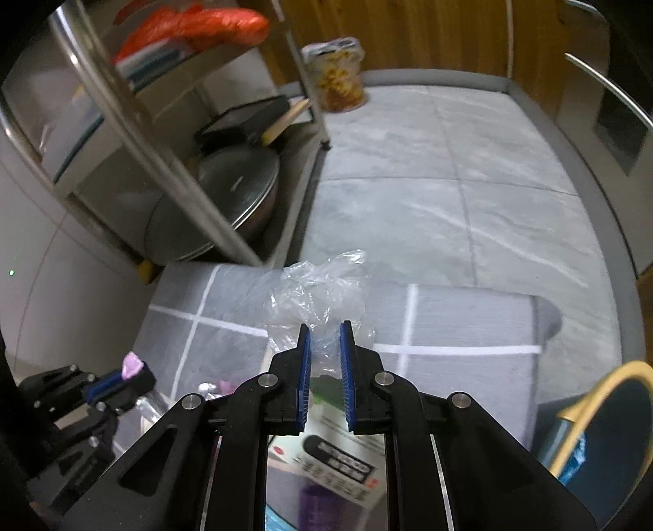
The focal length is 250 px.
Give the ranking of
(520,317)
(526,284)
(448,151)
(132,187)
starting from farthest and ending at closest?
(448,151)
(132,187)
(526,284)
(520,317)

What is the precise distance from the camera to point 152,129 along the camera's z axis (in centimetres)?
17.5

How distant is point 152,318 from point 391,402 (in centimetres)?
37.4

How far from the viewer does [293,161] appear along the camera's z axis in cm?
60.0

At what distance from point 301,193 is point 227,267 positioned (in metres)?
0.313

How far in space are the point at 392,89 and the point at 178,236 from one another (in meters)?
1.145

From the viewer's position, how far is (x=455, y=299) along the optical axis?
0.723 ft

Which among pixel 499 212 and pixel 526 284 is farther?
pixel 499 212

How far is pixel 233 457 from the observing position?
1.81 inches

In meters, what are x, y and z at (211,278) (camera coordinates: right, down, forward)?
(-0.155, 0.012, 0.313)

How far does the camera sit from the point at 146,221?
0.543 metres

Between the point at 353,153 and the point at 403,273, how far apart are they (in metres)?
0.454

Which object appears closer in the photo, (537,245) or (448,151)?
(537,245)

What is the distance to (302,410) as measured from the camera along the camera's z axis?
0.069m

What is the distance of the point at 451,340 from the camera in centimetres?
20.4

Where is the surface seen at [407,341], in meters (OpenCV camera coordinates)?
(0.074, 0.065, 0.216)

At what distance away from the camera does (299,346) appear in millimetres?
101

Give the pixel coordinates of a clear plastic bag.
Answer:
(318, 290)
